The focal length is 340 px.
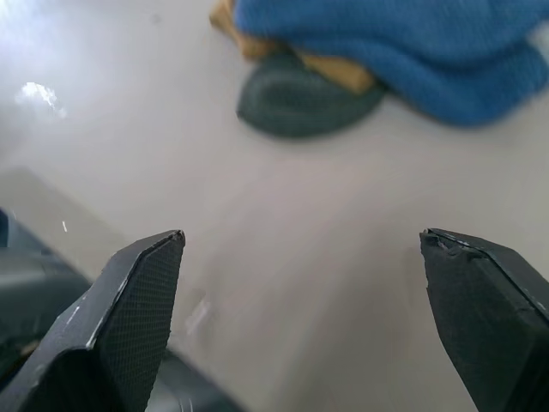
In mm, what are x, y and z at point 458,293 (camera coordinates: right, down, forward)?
(44, 20, 78)

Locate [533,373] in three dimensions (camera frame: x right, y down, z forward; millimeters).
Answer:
(46, 29, 59)

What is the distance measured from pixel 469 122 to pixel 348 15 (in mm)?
78

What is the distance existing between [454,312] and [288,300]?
0.06 metres

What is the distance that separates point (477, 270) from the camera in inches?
2.81

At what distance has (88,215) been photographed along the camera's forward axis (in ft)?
0.57

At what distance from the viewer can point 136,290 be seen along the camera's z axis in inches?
2.70

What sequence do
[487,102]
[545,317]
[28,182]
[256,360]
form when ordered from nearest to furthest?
[545,317]
[256,360]
[487,102]
[28,182]

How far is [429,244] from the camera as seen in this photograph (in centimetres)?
9.5

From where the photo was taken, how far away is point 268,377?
11.2 cm

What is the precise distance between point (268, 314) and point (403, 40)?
0.14 meters

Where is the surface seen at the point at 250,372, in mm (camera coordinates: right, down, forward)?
(-7, 57, 115)

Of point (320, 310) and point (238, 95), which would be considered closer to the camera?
point (320, 310)

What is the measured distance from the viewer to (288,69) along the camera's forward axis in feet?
0.63

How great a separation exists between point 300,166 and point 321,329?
7.8 cm

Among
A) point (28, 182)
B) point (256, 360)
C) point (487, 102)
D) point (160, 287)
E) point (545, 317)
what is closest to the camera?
point (545, 317)

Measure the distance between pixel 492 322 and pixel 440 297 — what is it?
0.065ft

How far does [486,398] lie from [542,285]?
0.99 inches

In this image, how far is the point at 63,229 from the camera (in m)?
0.17

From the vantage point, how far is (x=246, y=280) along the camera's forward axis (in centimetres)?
13.5

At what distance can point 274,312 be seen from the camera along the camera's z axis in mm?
124

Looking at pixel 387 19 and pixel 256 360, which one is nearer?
pixel 256 360

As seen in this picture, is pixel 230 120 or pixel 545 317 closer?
pixel 545 317
